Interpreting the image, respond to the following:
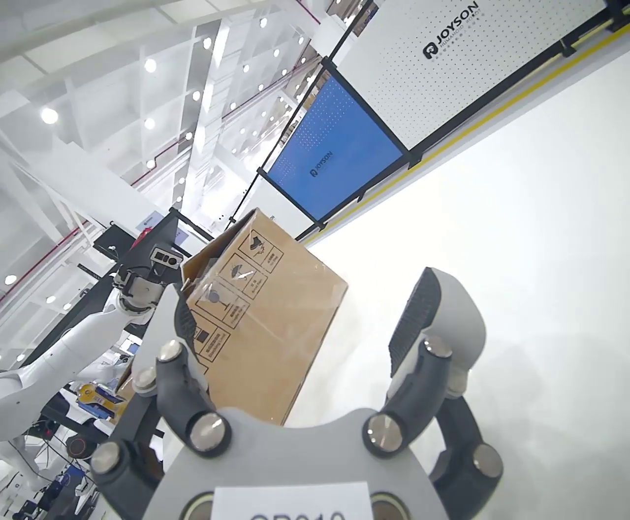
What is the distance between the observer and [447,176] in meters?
0.305

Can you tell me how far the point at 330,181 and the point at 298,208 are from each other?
60.6cm

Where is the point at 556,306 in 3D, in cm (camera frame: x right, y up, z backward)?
(14.0, -2.6, -12.6)

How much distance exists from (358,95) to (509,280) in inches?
93.55

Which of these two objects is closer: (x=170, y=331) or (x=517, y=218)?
(x=170, y=331)

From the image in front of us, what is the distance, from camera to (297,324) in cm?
28.5

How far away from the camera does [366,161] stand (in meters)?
2.475

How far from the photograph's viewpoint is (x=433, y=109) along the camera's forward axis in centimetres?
190.3

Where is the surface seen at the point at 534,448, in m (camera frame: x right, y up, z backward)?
(0.103, -0.086, -0.099)

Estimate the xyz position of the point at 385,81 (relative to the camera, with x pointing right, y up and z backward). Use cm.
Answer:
(62.8, 146.9, -189.7)

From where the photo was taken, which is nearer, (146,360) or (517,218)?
(146,360)

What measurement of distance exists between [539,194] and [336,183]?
110.00 inches

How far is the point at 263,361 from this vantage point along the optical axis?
0.259 metres

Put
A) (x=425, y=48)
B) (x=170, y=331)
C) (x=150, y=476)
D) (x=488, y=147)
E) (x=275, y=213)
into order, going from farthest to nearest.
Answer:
1. (x=275, y=213)
2. (x=425, y=48)
3. (x=488, y=147)
4. (x=170, y=331)
5. (x=150, y=476)

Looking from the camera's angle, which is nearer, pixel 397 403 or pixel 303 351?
pixel 397 403

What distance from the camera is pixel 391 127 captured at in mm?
2168

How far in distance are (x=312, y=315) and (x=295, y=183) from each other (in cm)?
294.5

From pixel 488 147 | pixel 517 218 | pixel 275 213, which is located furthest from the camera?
pixel 275 213

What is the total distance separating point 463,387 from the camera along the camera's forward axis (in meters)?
0.075

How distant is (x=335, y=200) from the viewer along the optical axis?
302.5 centimetres

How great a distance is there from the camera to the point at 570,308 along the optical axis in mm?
120

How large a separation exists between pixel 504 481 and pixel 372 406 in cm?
9.7

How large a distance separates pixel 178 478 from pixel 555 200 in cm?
25.5
